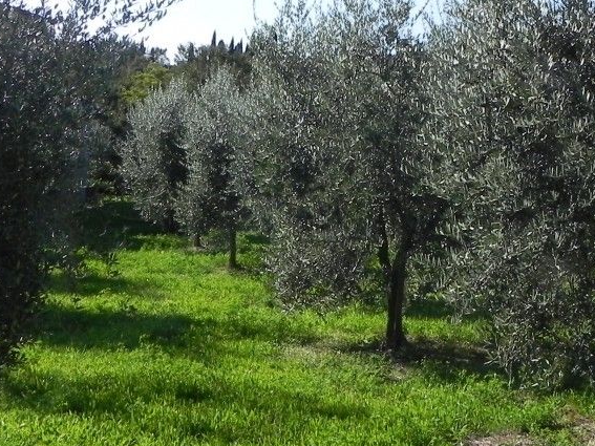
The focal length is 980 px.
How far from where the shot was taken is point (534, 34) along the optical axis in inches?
287

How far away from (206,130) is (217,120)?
1.35 feet

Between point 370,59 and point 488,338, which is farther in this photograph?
point 370,59

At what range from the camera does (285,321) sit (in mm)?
15046

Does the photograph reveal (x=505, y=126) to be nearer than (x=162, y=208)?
Yes

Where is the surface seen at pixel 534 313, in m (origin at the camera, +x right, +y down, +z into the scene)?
(1.86, 0.71, 7.58)

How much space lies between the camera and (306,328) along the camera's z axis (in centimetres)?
1458

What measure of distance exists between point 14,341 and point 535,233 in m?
3.64

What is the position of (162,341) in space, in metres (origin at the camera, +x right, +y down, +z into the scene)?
(-1.75, 1.55, 13.28)

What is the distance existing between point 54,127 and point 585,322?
430cm

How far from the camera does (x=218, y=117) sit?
23.7 meters

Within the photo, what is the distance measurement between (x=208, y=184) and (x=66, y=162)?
678 inches

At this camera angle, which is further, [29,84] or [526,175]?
[526,175]

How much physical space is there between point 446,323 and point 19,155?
9.94 metres

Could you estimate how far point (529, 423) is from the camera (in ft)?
29.8

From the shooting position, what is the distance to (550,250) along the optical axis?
720 centimetres

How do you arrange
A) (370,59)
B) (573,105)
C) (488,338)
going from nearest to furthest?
1. (573,105)
2. (488,338)
3. (370,59)

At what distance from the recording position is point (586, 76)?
23.1 ft

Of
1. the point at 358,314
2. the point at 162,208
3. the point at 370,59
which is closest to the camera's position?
the point at 370,59

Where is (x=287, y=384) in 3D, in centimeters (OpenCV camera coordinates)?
(-9, 174, 1079)

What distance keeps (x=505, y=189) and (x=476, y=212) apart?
0.53 m

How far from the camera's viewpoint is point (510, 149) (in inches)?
286

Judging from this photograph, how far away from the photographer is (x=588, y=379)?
900 cm
